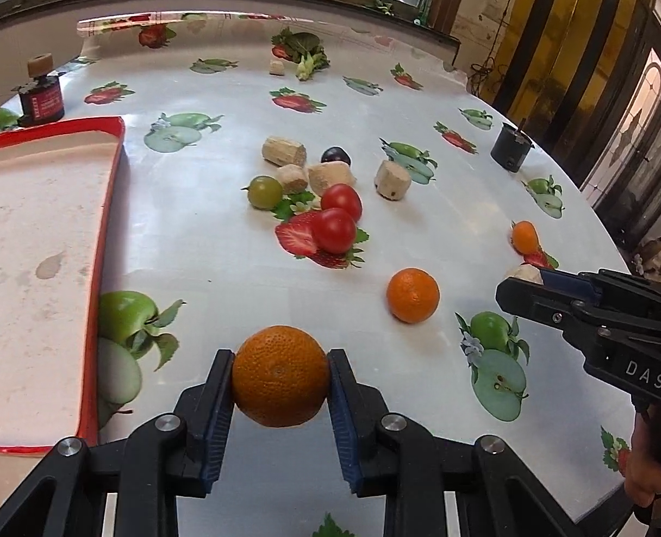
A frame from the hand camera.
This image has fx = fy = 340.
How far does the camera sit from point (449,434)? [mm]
180 millimetres
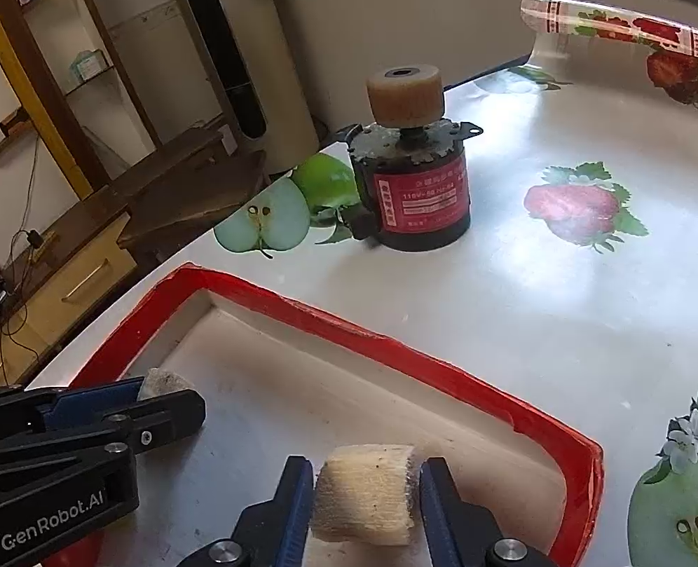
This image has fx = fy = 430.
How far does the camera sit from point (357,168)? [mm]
210 millimetres
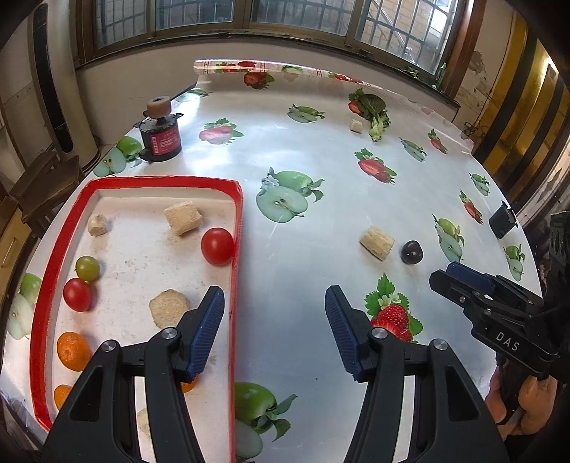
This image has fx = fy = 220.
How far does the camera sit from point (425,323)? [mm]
187 millimetres
